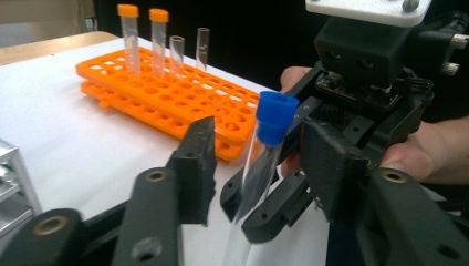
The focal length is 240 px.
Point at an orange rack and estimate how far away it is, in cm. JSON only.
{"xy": [166, 102], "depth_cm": 28.7}
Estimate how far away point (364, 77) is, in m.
0.140
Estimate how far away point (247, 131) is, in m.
0.279
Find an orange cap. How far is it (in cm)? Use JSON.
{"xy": [126, 12], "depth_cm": 27.9}
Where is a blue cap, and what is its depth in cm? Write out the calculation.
Pixel: (278, 104)
Edges: (265, 143), (280, 93)
Size in the image = √((280 − 265)² + (143 − 93)²) = 52 px
True size ≈ 2.2 cm
Distance from the camera = focal length × true size ÷ size in the image = 240 × 2.2 ÷ 52 = 10.2 cm
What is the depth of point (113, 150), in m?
0.274
